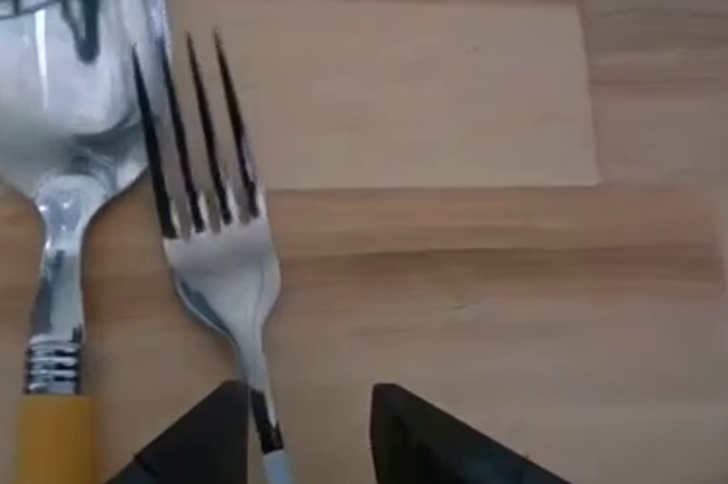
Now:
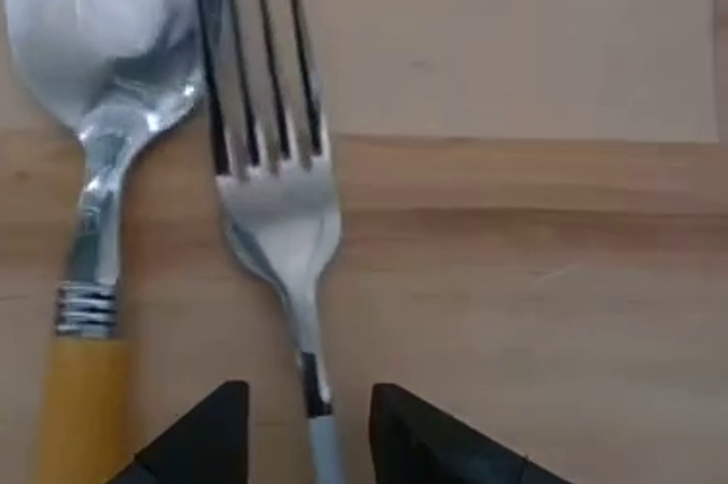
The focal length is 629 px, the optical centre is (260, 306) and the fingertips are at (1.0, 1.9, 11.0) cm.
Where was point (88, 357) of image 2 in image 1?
[55, 413]
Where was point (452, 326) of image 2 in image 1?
[386, 359]
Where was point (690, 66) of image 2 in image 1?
[574, 121]
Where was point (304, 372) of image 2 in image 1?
[256, 411]
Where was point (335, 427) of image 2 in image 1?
[288, 460]
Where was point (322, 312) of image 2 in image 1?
[268, 355]
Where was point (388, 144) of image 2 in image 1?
[317, 198]
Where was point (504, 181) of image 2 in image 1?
[422, 226]
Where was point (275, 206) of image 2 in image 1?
[219, 262]
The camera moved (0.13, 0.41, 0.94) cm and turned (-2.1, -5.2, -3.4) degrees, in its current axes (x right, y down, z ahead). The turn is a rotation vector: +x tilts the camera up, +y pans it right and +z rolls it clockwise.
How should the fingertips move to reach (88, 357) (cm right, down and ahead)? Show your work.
Same point in image 1: (55, 413)
Lens distortion: small
Corrected for the turn = (55, 413) rotated by (2.1, 5.2, 3.4) degrees = (112, 377)
Shift in x = 112 - 88 = 24 px
Pixels from centre = 112 - 260 = -148 px
Depth = (focal length × move right - pixels from centre × move ahead) / shift = (629 × 0.13 - (-148) × 0.94) / 24 = (81.77 - (-139.12)) / 24 = 220.89 / 24 = 9.2 cm
Right of the camera = (x - centre x) × depth / focal length = (88 - 260) × 9.2 / 629 = -2.5 cm
Down from the camera = (y - centre y) × depth / focal length = (357 - 306) × 9.2 / 629 = 0.7 cm
Offset = (right, down, depth) - fingertips = (-2.5, 0.7, 9.2) - (1.0, 1.9, 11.0) = (-3.5, -1.2, -1.8) cm
Between the fingers? maybe
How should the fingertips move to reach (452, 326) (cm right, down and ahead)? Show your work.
Same point in image 1: (386, 359)
Lens distortion: small
Corrected for the turn = (386, 359) rotated by (2.1, 5.2, 3.4) degrees = (443, 346)
Shift in y = 346 - 326 = 20 px
Pixels from centre = 346 - 306 = 40 px
Depth = (focal length × move down - pixels from centre × move ahead) / shift = (629 × 0.41 - 40 × 0.94) / 20 = (257.89 - 37.6) / 20 = 220.29 / 20 = 11.0 cm
Right of the camera = (x - centre x) × depth / focal length = (452 - 260) × 11.0 / 629 = 3.4 cm
Down from the camera = (y - centre y) × depth / focal length = (326 - 306) × 11.0 / 629 = 0.3 cm
Offset = (right, down, depth) - fingertips = (3.4, 0.3, 11.0) - (1.0, 1.9, 11.0) = (2.4, -1.6, 0.0) cm
Between the fingers? maybe
